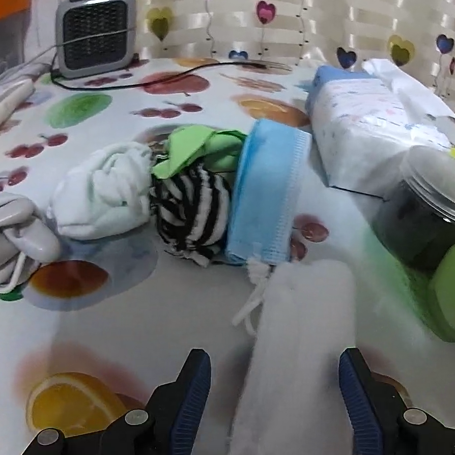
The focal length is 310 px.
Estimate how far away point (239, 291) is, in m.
0.163
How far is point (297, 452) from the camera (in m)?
0.113
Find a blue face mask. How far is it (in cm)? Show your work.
Location: (275, 150)
Opposite edges: (234, 188), (296, 200)
Span in the image = √((296 − 234)² + (200 − 188)²) = 63 px
Actual span ≈ 3.4 cm
Depth = focal length × actual span ÷ span in the image = 310 × 3.4 ÷ 63 = 16.7 cm
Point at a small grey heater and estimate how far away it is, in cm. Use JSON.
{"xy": [111, 35], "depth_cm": 29.5}
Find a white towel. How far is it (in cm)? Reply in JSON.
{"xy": [292, 431], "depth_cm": 11.9}
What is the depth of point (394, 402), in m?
0.082
